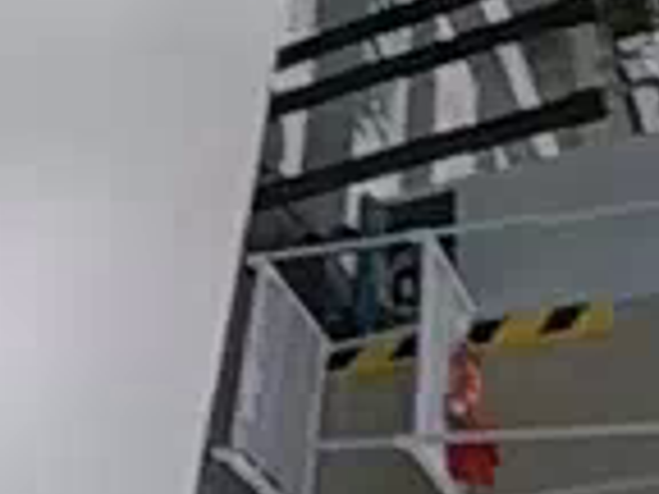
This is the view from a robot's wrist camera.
What's the distance to pixel 432,372 from the camera position?
A: 1.03 m
B: 2.09 m
C: 1.47 m
B: 2.09 m
Please estimate how far pixel 624,189 lies from pixel 345,436.
A: 0.95 m
B: 0.25 m
C: 1.85 m
D: 0.48 m
A: 0.95 m
Report the depth value at pixel 624,189.
A: 2.65 m
B: 8.15 m
C: 4.65 m
A: 2.65 m
Distance, pixel 75,43 to pixel 656,285?
A: 1.33 m
B: 2.12 m
B: 2.12 m
I need to know: is pixel 70,473 nearer the camera than pixel 75,43 is?
A: No
B: Yes
B: Yes
Check whether the distance from the camera to pixel 345,436 exceeds 1.1 m.
A: No
B: Yes
B: Yes
Depth to pixel 656,285, please.
A: 5.02 m
B: 2.44 m
B: 2.44 m
